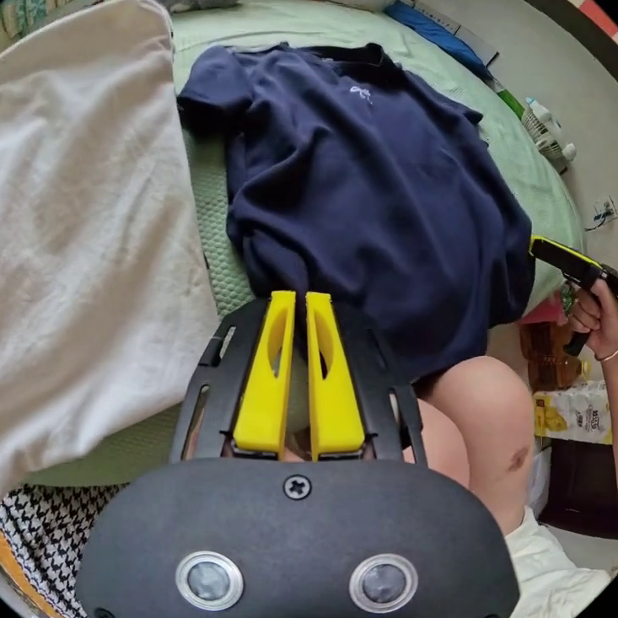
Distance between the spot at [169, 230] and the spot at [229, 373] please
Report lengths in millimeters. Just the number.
106

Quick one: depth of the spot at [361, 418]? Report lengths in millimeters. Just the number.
70

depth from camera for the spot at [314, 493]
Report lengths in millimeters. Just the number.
45

